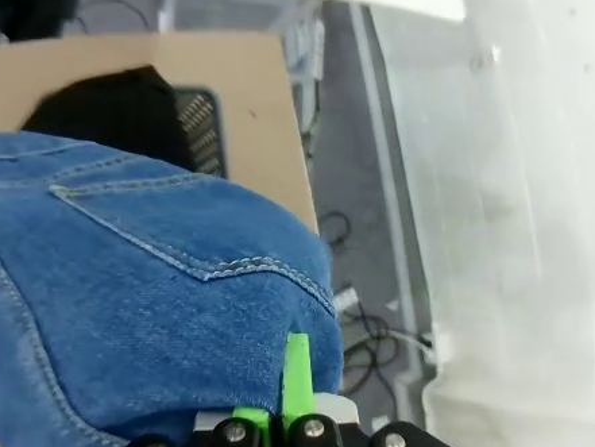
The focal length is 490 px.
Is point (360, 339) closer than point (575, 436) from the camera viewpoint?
No

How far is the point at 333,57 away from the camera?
1.954m

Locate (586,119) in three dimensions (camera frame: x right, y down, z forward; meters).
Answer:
(0.842, -0.312, 1.248)

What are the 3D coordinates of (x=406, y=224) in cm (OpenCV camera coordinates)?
(44.6, 0.4, 197.9)

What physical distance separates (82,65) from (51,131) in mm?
226

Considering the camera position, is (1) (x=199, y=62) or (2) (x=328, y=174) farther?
(2) (x=328, y=174)

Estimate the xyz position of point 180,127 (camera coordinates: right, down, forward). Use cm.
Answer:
(-11.8, -9.7, 48.1)

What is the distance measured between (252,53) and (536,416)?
1.503 metres

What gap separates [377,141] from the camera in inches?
79.05

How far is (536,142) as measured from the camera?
1.422 meters

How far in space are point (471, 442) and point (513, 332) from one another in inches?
19.95

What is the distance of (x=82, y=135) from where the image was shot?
44.3cm

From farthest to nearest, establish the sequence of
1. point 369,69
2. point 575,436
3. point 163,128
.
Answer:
point 369,69 > point 575,436 > point 163,128

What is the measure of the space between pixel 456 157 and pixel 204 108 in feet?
4.434

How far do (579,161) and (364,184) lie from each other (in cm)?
87.5

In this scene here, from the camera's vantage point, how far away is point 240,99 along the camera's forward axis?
0.732 m

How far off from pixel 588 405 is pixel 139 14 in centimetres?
199.5

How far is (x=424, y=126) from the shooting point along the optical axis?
1859mm

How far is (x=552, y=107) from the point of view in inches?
52.90

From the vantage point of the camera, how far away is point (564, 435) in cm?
138.2

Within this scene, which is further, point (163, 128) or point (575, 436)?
point (575, 436)

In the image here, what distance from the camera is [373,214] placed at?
1.955m

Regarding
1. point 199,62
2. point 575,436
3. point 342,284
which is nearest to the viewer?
point 199,62
